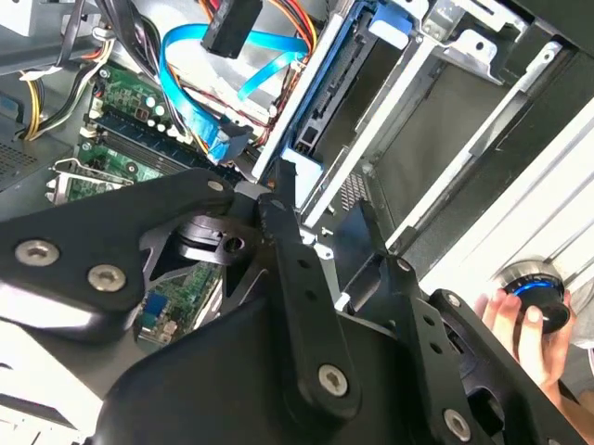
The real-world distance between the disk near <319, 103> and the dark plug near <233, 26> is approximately 5.4 centimeters.
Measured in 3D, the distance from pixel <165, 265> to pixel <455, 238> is 14.1 centimeters.
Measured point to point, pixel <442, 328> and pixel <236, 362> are 5.3 centimeters apart.
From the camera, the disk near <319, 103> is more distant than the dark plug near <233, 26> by 3.9 centimeters.
